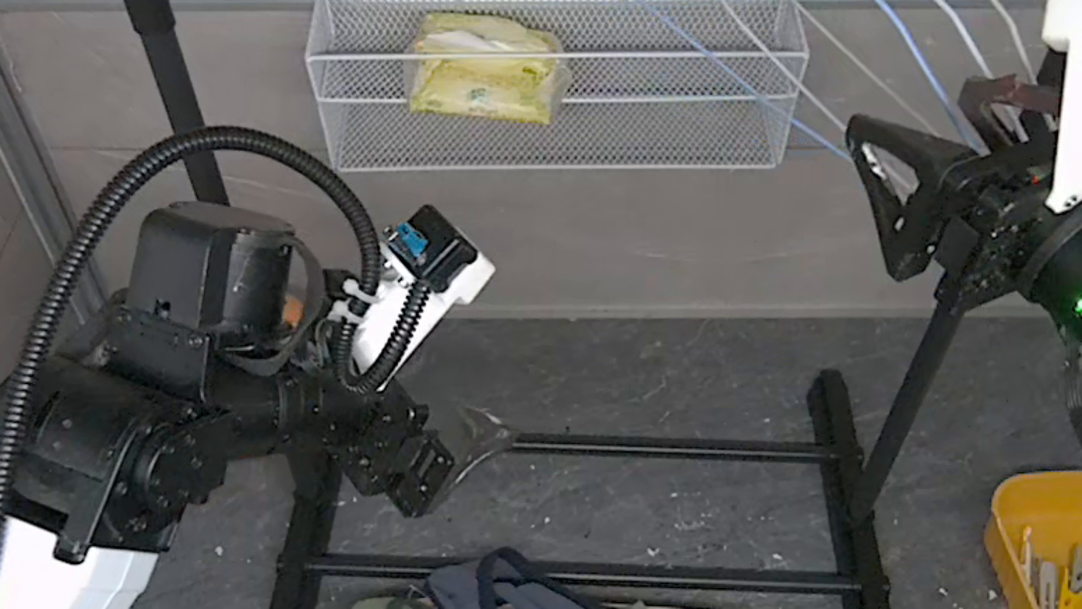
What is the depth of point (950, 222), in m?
0.433
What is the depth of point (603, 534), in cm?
104.7
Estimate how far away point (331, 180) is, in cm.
46.9
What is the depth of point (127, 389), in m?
0.413
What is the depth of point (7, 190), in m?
1.076
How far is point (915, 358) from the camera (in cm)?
84.5
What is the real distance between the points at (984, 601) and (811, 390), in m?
0.291
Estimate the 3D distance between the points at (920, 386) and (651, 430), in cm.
33.7
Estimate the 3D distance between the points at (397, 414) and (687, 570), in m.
0.571
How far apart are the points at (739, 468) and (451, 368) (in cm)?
35.2
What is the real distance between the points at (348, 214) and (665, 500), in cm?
65.9
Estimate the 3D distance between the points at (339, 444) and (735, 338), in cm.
76.4
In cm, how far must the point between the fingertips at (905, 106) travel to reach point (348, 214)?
27.5
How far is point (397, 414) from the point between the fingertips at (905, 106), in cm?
29.4
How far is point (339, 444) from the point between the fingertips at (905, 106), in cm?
33.2
